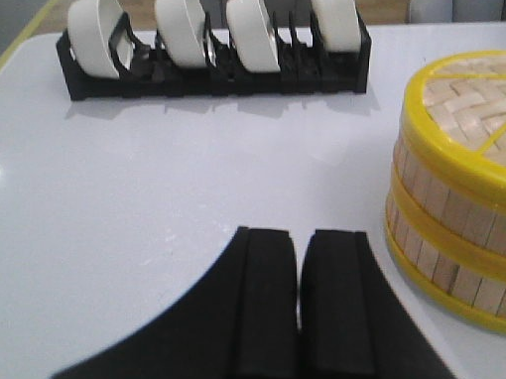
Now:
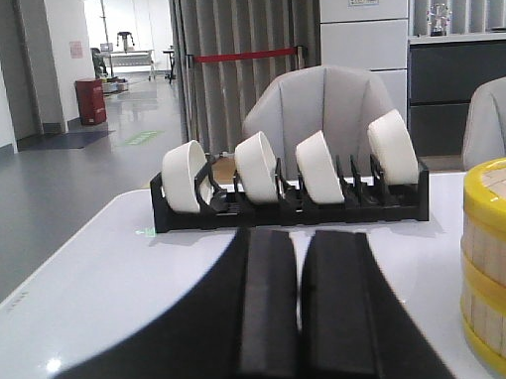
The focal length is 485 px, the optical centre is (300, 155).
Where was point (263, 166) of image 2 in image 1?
[188, 28]
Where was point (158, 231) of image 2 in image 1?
[73, 99]
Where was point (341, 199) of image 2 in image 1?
[277, 69]
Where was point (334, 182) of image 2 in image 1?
[270, 49]
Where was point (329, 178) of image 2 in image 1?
[264, 45]
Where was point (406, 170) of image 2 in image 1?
[347, 38]
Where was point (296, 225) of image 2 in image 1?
[228, 96]
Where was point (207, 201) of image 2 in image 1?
[127, 65]
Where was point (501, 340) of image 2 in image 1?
[418, 255]
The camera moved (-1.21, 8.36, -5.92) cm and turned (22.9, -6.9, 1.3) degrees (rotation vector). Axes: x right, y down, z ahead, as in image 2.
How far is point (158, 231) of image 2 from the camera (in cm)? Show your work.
In image 1: (73, 99)
Lens distortion: small
Without the rotation = (73, 99) rotated by (-22.9, 6.9, -1.3) degrees = (136, 300)
Parallax in y = 300 - 231 = 69 px
Pixels from centre = 300 - 155 = 145 px
Depth = (focal length * move down - pixels from centre * move ahead) / parallax = (485 * 8.36 - 145 * (-5.92)) / 69 = (4054.6 - (-858.4)) / 69 = 4913 / 69 = 71.2 cm
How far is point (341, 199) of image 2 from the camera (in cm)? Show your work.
In image 1: (277, 69)
Lens distortion: small
Without the rotation = (277, 69) rotated by (-22.9, 6.9, -1.3) degrees = (337, 266)
Parallax in y = 266 - 199 = 67 px
Pixels from centre = 266 - 155 = 111 px
Depth = (focal length * move down - pixels from centre * move ahead) / parallax = (485 * 8.36 - 111 * (-5.92)) / 67 = (4054.6 - (-657.12)) / 67 = 4711.72 / 67 = 70.3 cm
